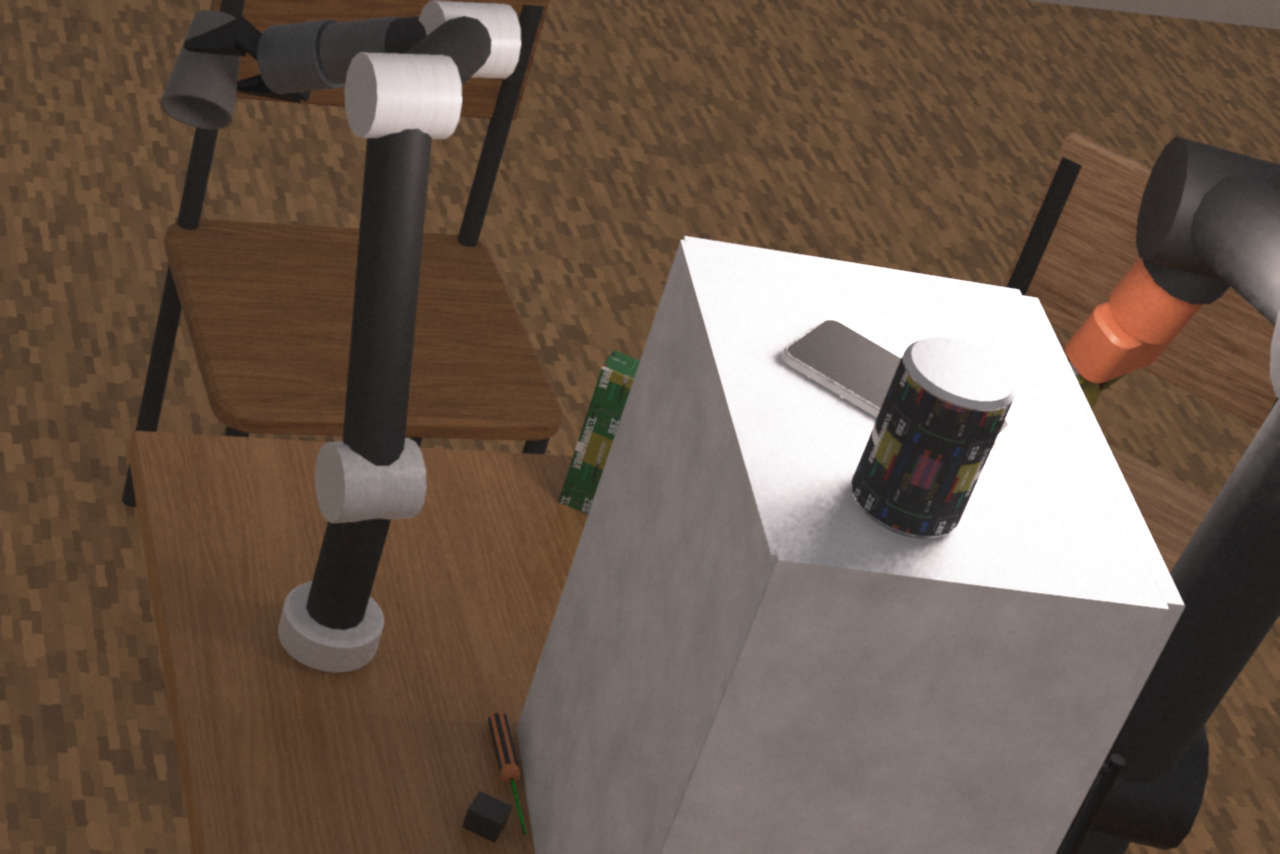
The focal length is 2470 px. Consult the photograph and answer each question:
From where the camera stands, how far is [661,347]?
1.793 meters

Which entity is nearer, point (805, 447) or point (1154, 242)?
point (805, 447)

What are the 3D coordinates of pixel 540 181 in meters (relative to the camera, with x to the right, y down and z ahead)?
(-0.179, -0.441, 4.446)

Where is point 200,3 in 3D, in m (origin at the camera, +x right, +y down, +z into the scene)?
(-0.823, -0.793, 4.632)

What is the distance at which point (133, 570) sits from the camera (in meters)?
3.308

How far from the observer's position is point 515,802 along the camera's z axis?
197.2 cm

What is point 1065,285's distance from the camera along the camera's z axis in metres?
3.268

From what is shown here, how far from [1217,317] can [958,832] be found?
65.33 inches

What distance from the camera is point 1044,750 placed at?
5.378ft

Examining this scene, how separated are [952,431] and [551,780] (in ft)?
1.842

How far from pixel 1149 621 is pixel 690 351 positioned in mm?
369

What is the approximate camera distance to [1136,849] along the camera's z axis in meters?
3.415

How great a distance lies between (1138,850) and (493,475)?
146.9 cm

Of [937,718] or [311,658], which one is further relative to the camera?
[311,658]

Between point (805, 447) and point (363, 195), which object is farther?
point (363, 195)

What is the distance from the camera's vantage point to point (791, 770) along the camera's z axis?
1.616 m

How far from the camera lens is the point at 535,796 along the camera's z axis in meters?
1.966

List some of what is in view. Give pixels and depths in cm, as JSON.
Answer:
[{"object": "screwdriver", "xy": [506, 755], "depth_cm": 200.1}, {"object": "cup", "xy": [203, 80], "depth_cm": 222.9}]
